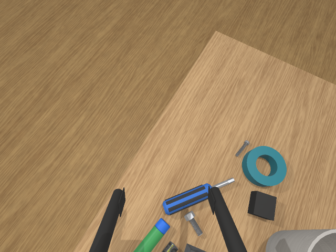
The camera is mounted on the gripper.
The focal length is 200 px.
In your own frame, how far and which ways do you need to move to touch the block at pixel (262, 205)? In millimeters, please. Positive means right and up and forward.
[133, -75, 75]
How far left/right, up/down and in/out from the fingertips is the bolt at pixel (193, 222)? In millimeters, please. Count right and up and forward as positive.
[37, -96, 70]
In image space from the wrist cam, does the gripper go up or down toward the screwdriver?
down
Operator check: the roll of tape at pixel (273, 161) left or right of TCP?
right
Does the TCP fall short of the roll of tape after 90 millimetres along its heading? True or false?
true
How much left-right adjustment before the fingers are lined up with the screwdriver? In millimeters, please. Use signs: + is right.
34
What's the camera depth reading for the screwdriver? In millimeters, please.
274
